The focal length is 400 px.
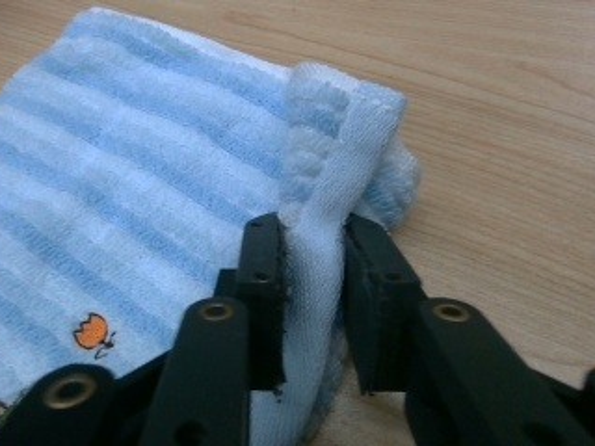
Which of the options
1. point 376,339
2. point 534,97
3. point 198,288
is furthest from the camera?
point 534,97

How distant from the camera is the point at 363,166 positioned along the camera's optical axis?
8.9cm

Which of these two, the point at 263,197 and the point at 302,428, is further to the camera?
the point at 263,197

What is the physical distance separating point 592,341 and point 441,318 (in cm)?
5.9

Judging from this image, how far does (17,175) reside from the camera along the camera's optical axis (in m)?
0.12

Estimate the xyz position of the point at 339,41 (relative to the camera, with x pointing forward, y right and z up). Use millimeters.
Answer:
(155, 16, 70)

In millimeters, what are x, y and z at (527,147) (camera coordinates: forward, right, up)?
(127, 70, 23)

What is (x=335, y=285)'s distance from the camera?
84mm

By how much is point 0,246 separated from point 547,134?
6.37 inches

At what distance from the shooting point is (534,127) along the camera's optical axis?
13.0 cm

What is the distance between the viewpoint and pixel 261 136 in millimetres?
118

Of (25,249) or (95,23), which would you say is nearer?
(25,249)

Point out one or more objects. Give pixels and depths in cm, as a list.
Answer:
- towel (69,186): 11.3 cm

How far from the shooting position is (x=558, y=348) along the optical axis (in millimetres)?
100

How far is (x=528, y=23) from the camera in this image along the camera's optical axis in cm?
15.1

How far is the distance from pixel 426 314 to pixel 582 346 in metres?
0.06

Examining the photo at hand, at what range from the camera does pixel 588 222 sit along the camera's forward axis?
0.374ft

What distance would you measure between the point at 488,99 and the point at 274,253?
101mm
